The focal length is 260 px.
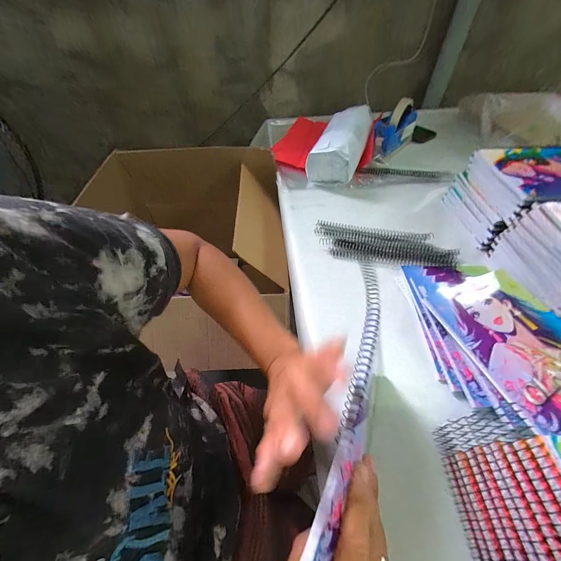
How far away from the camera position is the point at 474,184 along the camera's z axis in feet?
1.643

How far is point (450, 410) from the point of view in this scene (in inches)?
12.53

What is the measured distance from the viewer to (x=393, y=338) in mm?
370

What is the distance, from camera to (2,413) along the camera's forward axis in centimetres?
13.6

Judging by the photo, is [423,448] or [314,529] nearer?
[314,529]

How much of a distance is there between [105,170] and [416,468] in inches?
37.88

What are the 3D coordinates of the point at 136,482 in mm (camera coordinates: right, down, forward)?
(-112, 157, 201)

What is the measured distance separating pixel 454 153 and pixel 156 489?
3.012ft

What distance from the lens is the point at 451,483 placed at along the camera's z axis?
0.271 metres

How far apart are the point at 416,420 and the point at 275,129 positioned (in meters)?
0.817

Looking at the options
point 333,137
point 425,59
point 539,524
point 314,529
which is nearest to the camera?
point 314,529

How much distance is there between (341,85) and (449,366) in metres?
1.131

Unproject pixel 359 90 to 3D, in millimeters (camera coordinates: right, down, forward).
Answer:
(337, -805, 1095)

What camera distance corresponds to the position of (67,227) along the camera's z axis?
182 mm

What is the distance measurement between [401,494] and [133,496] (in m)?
0.268

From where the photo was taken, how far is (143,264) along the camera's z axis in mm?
244

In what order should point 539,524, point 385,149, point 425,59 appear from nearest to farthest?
point 539,524, point 385,149, point 425,59

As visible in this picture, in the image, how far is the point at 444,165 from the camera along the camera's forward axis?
681 mm

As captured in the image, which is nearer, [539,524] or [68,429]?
[68,429]

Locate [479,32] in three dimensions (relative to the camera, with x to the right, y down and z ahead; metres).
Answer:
(0.620, -0.774, 0.805)

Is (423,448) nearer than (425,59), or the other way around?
(423,448)

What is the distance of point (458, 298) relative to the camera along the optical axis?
0.374 m

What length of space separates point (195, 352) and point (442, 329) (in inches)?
19.27
